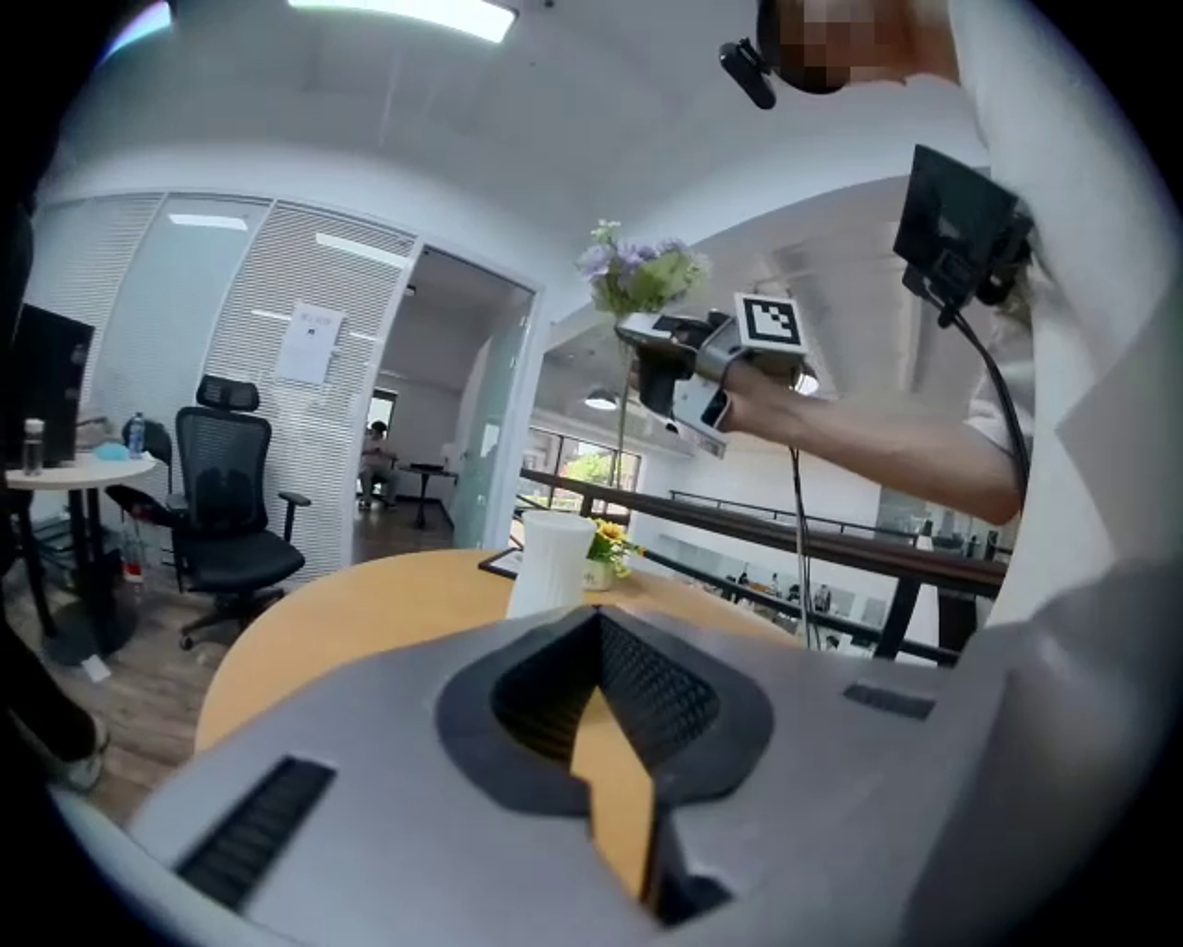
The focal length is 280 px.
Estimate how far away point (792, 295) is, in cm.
234.8
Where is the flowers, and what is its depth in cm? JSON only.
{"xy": [638, 272], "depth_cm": 27.2}
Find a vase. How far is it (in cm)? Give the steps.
Position in the image: (553, 563)
Edges: (521, 562), (583, 572)
Apparent span = √((583 − 521)² + (572 − 562)²) = 63 px
Real span ≈ 6.3 cm
Distance from the camera = focal length × real span / apparent span = 280 × 6.3 / 63 = 28.0 cm
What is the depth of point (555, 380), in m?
4.642
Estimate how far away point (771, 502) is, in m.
5.015
